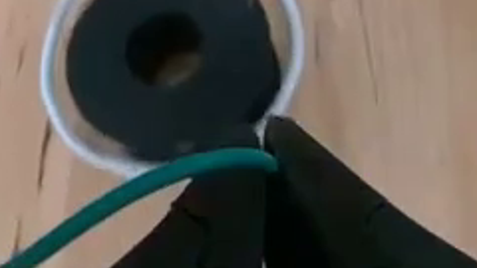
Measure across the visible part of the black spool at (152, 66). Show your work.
Physical span ~ 6.7 cm
Endpoints: (76, 104), (263, 11)
Span in pixels = sqrt((263 - 76)**2 + (104 - 11)**2) = 209 px
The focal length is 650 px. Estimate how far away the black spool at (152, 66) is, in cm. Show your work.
Depth = focal length * physical span / span in pixels = 650 * 6.7 / 209 = 20.8 cm
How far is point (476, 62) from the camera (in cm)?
22.0
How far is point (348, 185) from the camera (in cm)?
7.8
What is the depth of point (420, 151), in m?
0.211
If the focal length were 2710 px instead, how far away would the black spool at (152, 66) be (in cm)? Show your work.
Depth = focal length * physical span / span in pixels = 2710 * 6.7 / 209 = 86.9 cm
